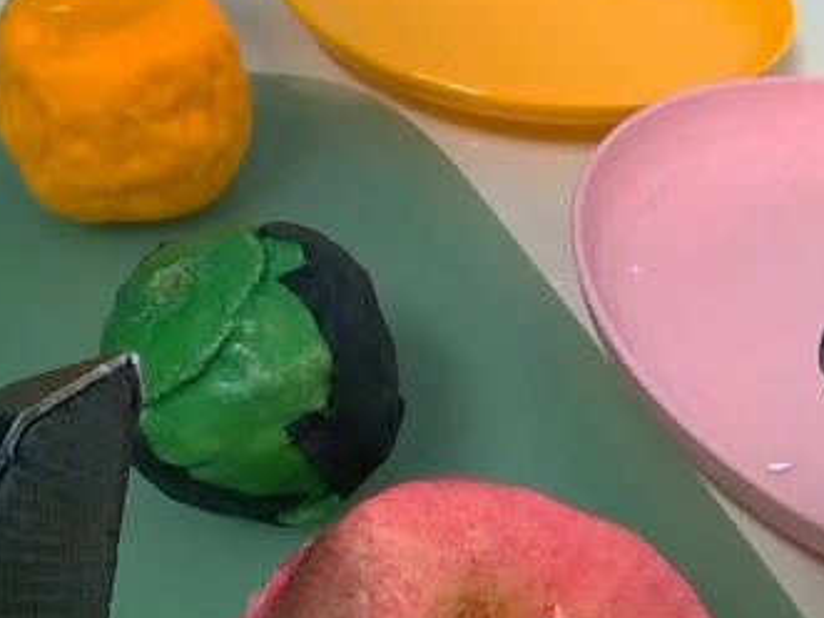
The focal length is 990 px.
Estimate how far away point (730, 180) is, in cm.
31.2
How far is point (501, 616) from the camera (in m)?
0.130
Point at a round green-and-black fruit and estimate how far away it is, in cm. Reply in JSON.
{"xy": [257, 335], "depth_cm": 17.9}
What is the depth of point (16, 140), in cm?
25.1
